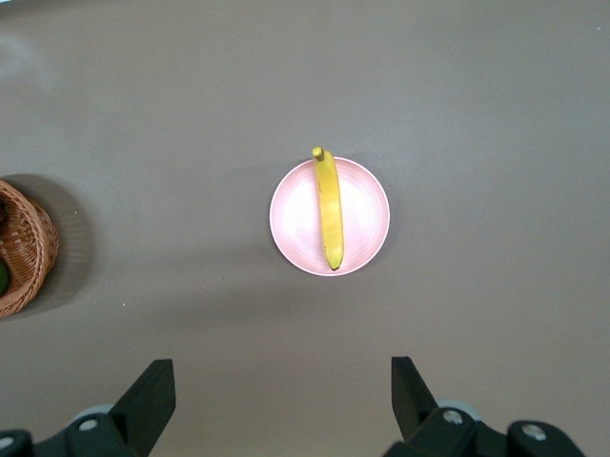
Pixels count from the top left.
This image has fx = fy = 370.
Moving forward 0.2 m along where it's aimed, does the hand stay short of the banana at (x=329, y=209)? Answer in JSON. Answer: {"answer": true}
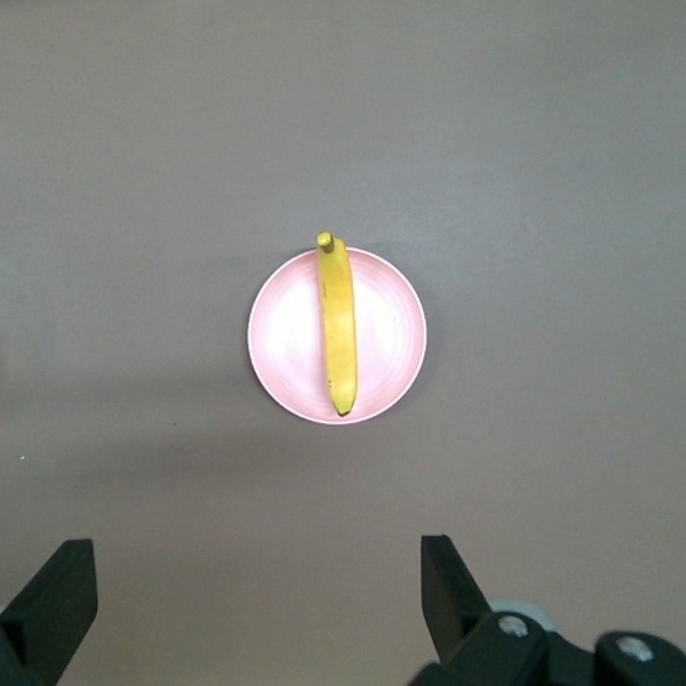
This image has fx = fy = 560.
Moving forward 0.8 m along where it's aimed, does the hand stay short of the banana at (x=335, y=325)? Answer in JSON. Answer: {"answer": false}
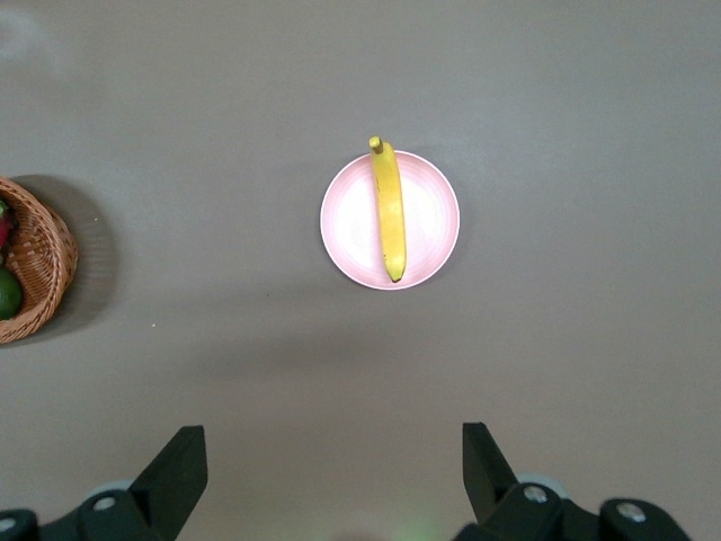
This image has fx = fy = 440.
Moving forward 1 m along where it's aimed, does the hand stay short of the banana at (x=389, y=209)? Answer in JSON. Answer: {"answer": false}
